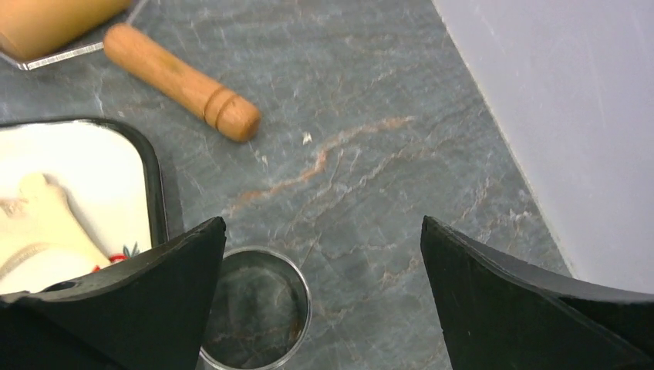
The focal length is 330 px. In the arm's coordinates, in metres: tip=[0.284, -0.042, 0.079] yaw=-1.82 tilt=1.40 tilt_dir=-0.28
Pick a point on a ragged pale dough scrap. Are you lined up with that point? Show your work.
Ragged pale dough scrap: pixel (39, 225)
Going straight down, the gripper lands at: (299, 267)
Gap right in the image ≈ -0.146 m
Gap up in the image ≈ 0.011 m
Image right, in the arm's axes = (cos(yaw), sin(yaw)) = (cos(-1.82), sin(-1.82)) = (-0.247, -0.969)
Image up, in the arm's axes = (-sin(yaw), cos(yaw)) = (0.969, -0.247)
Move = gap right × image right + gap up × image up = -0.146 × (-0.247, -0.969) + 0.011 × (0.969, -0.247) = (0.047, 0.139) m
Target = tip + move = (0.284, -0.042) + (0.047, 0.139) = (0.331, 0.097) m
Length of the move = √(0.047² + 0.139²) = 0.147 m
Lined up (within 0.02 m)? 0.147 ≥ 0.02, so no
